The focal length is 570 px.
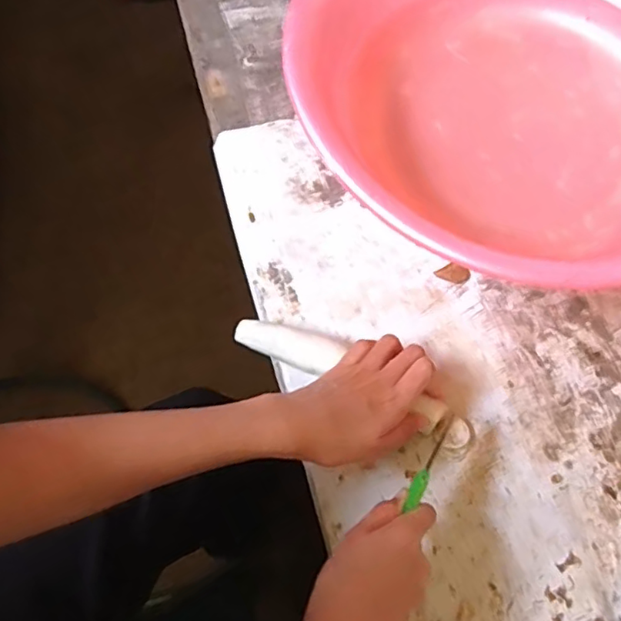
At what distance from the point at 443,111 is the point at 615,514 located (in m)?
0.39

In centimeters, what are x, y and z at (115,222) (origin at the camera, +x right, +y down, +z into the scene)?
(-43.2, -19.9, 136.3)

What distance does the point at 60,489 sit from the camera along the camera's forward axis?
0.34 meters

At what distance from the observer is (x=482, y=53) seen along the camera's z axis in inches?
22.51

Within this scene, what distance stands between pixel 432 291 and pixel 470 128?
0.569ft

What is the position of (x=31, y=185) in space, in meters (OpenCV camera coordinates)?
(-0.590, -0.266, 1.316)

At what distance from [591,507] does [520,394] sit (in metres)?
0.10

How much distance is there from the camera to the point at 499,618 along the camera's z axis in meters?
0.40

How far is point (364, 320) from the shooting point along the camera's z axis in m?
0.50

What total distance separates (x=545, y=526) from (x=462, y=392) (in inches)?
4.71

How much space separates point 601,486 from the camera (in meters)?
0.43

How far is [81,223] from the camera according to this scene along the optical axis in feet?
4.45

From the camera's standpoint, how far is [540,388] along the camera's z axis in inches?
18.25

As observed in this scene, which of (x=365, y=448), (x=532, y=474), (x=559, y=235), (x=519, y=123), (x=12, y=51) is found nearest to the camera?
(x=365, y=448)

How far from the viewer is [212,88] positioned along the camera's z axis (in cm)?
60.8

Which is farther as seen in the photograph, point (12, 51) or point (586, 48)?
point (12, 51)

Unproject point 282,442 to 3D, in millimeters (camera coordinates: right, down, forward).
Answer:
(-17, 86, 374)

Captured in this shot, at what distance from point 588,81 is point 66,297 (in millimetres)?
1165

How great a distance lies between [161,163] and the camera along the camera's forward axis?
1.32 m

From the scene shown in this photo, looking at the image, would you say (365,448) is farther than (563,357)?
No

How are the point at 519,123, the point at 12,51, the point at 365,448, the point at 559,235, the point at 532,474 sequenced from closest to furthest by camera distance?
the point at 365,448
the point at 532,474
the point at 559,235
the point at 519,123
the point at 12,51

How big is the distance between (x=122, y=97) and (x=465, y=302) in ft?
3.43

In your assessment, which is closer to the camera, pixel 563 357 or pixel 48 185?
pixel 563 357
